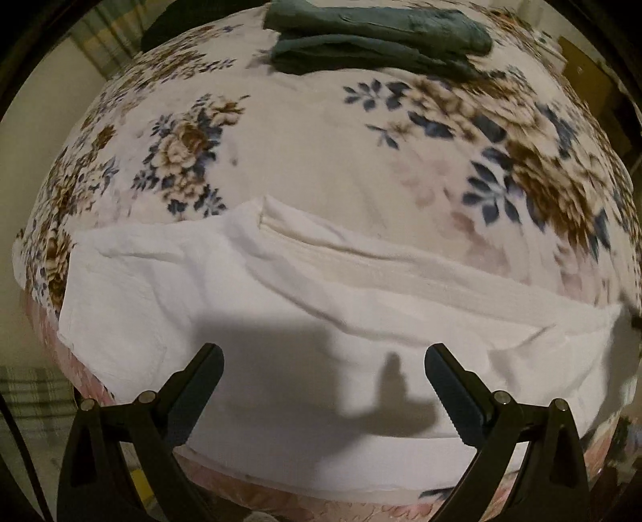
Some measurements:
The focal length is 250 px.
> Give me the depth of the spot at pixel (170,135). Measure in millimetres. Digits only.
268
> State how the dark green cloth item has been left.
Folded
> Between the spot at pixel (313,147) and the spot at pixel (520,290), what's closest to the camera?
spot at pixel (520,290)
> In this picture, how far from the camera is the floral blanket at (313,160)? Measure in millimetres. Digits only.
220
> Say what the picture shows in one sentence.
Two black gripper arms reach over a floral-covered surface with a white piece of fabric spread on it and a dark green cloth item at the far side.
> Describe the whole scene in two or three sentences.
A white piece of fabric lies spread out, with some wrinkles, on a cream cover patterned with brown and blue flowers. A folded dark green cloth item rests near the far edge. Two black grippers come in from the bottom of the view, and shadows fall across the white fabric.
